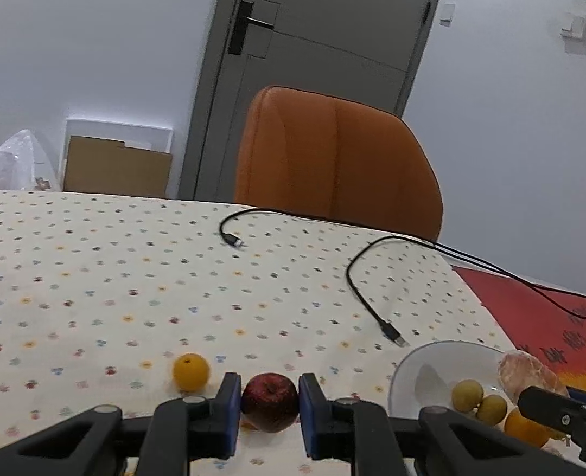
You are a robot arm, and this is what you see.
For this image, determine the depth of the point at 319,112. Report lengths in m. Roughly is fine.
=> approximately 0.69 m
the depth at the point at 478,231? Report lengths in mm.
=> approximately 1210 mm
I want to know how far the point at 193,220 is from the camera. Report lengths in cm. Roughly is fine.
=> approximately 46 cm
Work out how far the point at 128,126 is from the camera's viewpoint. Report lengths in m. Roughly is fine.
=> approximately 1.51 m
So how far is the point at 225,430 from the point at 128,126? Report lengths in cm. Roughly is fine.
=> approximately 164 cm
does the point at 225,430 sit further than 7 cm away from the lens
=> yep
